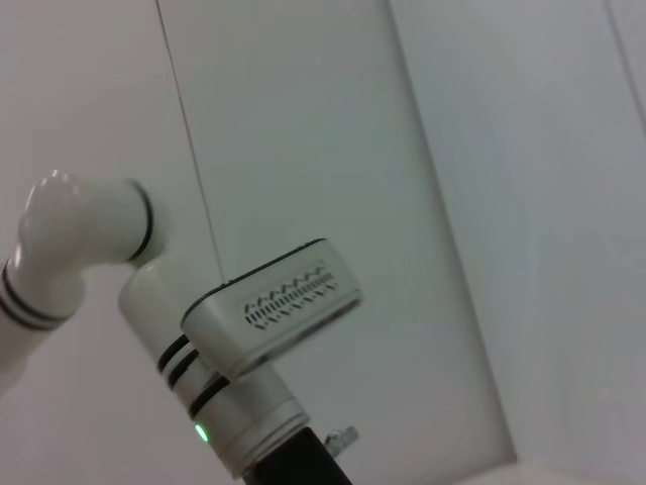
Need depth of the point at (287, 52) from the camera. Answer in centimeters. 95.7
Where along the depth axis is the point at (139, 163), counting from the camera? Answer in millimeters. 873
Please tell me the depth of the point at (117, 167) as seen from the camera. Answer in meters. 0.863
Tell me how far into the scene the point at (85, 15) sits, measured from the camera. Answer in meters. 0.875
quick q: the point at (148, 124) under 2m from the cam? yes
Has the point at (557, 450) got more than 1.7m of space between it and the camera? no
